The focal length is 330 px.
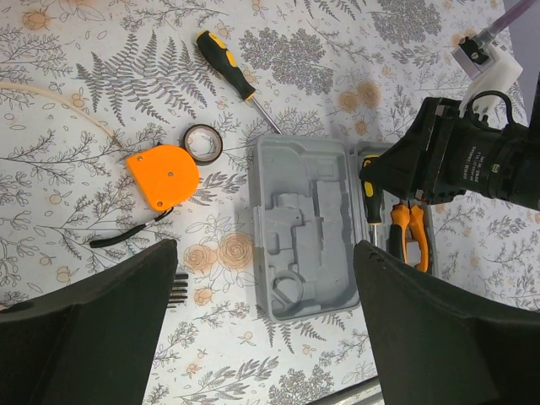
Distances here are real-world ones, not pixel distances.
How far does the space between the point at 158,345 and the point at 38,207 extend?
165 millimetres

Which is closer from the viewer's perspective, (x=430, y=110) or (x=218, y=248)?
(x=430, y=110)

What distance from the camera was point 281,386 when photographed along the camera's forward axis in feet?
1.159

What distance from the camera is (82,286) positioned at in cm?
9.1

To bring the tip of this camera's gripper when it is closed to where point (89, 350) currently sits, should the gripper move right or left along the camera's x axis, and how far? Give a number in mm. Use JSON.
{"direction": "left", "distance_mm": 41}

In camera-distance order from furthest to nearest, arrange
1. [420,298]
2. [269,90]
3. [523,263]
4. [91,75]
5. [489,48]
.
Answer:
[523,263] > [269,90] > [91,75] > [489,48] > [420,298]

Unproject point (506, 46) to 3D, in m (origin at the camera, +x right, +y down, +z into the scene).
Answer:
(0.447, -0.304, 0.617)

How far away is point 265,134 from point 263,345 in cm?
23.5

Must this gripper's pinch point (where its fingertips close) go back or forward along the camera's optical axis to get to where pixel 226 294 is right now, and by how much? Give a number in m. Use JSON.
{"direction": "forward", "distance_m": 0.192}

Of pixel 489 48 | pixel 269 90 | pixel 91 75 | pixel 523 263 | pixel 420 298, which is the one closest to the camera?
pixel 420 298

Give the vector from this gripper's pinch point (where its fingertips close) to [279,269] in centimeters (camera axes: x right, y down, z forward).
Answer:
(1.2, 4.9, 20.8)

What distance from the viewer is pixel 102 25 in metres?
0.324

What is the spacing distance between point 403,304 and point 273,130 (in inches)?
12.48

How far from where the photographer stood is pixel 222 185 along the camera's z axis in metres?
0.354

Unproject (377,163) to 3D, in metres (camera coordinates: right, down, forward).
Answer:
(0.120, -0.049, 0.370)

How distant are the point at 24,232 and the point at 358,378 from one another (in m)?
0.384

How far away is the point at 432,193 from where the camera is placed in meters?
0.311

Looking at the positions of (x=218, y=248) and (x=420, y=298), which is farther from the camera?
(x=218, y=248)

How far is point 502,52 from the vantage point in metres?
0.276

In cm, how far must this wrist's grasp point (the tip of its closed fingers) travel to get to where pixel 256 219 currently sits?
19.5

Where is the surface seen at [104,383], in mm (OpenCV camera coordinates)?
(-45, 47, 86)

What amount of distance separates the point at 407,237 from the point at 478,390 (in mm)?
397

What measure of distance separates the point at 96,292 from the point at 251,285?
0.275 m

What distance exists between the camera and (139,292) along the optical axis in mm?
108

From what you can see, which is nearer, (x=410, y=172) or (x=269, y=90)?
(x=410, y=172)

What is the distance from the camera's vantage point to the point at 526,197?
0.256 meters

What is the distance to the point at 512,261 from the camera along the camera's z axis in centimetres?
54.2
